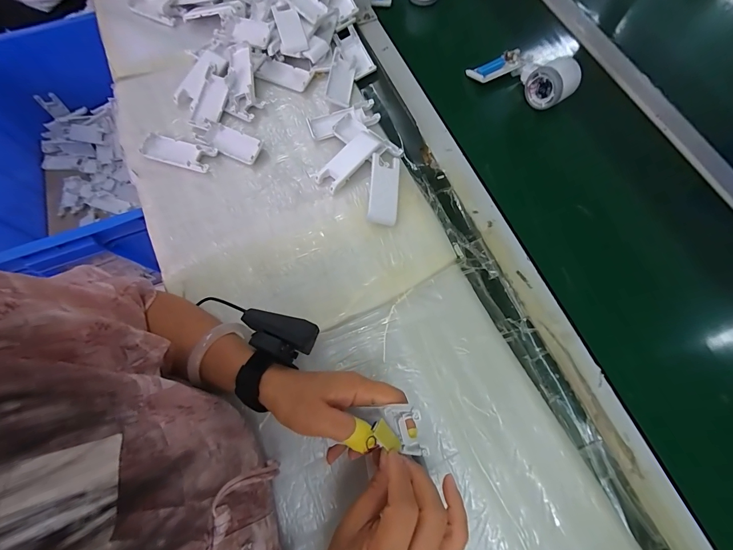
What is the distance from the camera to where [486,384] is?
0.373m

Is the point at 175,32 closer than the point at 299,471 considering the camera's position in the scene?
No

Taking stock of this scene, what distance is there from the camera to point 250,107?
490mm

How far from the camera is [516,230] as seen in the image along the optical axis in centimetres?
44.1

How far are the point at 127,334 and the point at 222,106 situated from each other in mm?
393

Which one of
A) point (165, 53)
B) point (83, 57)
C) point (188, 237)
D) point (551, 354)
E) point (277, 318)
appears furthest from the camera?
point (83, 57)

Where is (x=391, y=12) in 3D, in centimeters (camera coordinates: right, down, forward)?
(4.7, -48.2, 59.4)

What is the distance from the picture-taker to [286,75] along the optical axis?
1.704 ft

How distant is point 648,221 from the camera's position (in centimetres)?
49.0

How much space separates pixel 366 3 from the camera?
58.5 cm

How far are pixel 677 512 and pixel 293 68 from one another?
742 mm

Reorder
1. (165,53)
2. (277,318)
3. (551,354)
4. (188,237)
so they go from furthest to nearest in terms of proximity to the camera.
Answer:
(165,53), (188,237), (551,354), (277,318)

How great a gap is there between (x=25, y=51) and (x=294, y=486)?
0.976m

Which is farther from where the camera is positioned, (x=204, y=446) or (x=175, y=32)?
(x=175, y=32)

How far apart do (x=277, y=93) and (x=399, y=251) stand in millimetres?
330

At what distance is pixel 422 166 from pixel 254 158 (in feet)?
0.785

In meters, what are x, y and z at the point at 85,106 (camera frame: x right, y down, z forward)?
(-0.666, -0.400, 0.768)

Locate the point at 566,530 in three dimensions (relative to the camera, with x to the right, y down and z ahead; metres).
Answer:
(0.199, 0.254, 0.322)

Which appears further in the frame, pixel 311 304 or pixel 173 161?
pixel 173 161

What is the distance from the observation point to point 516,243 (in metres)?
0.433

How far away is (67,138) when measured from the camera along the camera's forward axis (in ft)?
2.556

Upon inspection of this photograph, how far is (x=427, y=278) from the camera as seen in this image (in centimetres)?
40.8

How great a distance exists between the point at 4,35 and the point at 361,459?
1010mm
